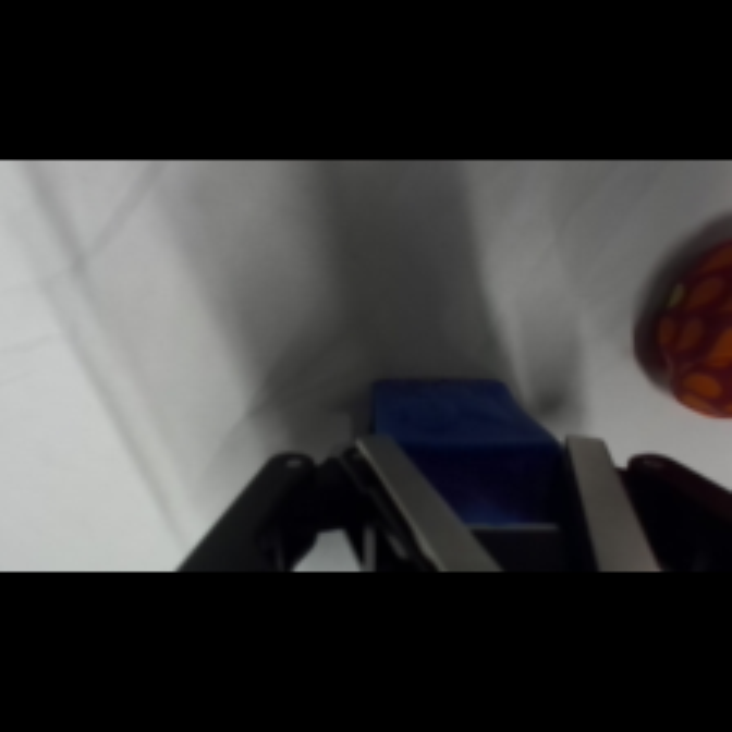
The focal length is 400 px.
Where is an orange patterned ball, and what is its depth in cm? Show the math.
Position in the image: (694, 331)
Edges: (694, 269), (694, 410)
Size in the image = 410 - 269 = 141 px
True size ≈ 5.1 cm
Distance from the camera = focal length · true size / size in the image = 400 · 5.1 / 141 = 14.5 cm
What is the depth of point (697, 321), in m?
0.135
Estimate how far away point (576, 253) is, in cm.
15.1
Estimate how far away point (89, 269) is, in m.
0.152
